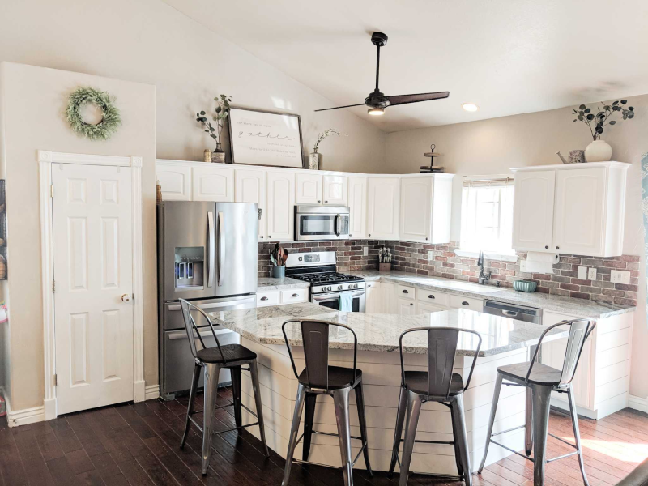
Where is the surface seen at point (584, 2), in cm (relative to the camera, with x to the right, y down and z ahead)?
(169, -157, 324)

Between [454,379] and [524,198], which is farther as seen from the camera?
[524,198]

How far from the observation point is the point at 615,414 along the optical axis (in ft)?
14.0

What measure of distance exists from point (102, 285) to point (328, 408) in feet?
7.37

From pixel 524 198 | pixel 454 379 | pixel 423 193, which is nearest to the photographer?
pixel 454 379

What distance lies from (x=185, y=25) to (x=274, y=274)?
2.79m

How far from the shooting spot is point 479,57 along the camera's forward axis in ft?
14.0

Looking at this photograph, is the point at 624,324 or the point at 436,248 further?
the point at 436,248

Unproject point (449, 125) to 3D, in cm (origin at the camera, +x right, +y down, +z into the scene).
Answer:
(149, -139, 589)

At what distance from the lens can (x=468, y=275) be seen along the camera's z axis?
573cm

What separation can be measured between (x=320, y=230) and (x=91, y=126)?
2688 millimetres

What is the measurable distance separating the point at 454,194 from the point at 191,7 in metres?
3.46

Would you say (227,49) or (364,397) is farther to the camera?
(227,49)

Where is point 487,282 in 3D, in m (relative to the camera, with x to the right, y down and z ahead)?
(1.79, 0.43, 5.47)

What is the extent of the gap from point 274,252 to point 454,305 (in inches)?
82.9

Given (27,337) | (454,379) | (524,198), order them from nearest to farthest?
(454,379) < (27,337) < (524,198)

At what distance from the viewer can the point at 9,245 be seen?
3791 mm

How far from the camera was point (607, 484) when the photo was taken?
310cm

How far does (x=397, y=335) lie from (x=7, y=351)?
10.3 feet

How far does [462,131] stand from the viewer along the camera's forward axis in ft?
18.9

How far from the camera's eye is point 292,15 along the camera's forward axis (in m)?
4.42

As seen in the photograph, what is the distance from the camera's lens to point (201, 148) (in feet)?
17.3

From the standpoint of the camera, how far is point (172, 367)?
14.4 feet
